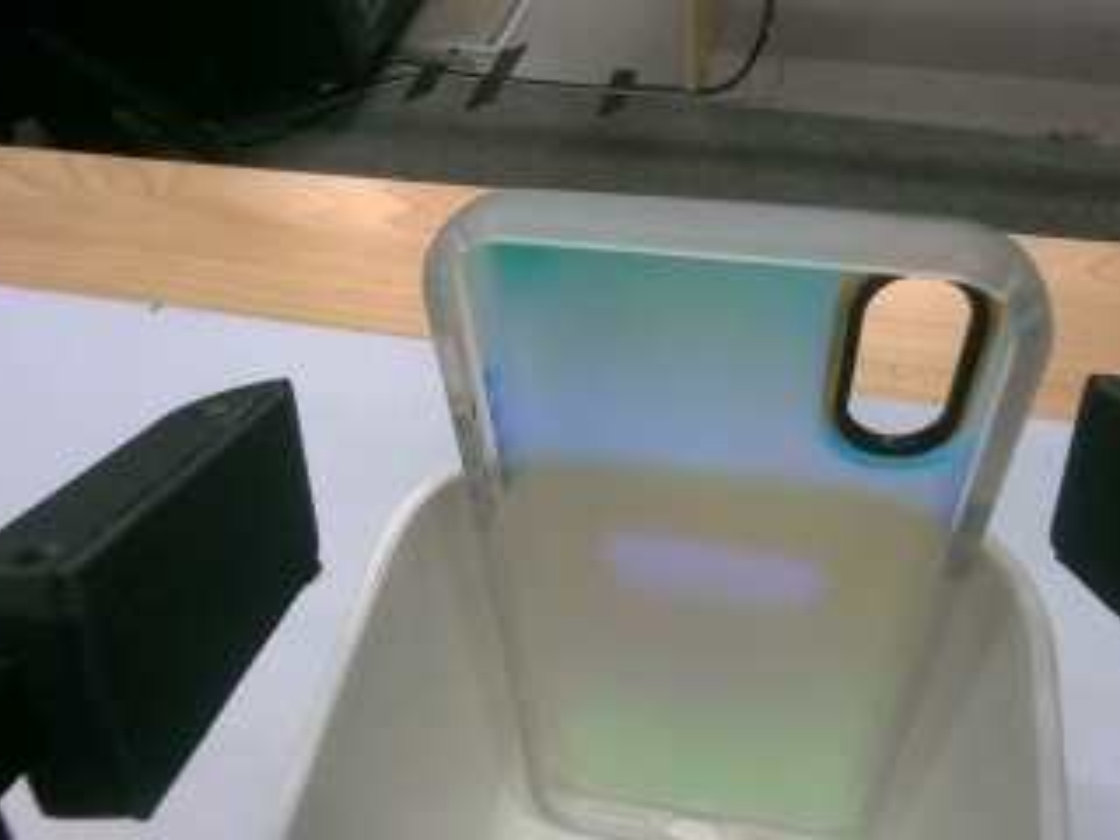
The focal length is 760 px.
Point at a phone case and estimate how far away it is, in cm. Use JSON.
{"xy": [729, 533], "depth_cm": 11.8}
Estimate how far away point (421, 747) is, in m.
0.133
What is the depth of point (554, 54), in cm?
152.1
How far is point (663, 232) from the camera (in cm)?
8.9
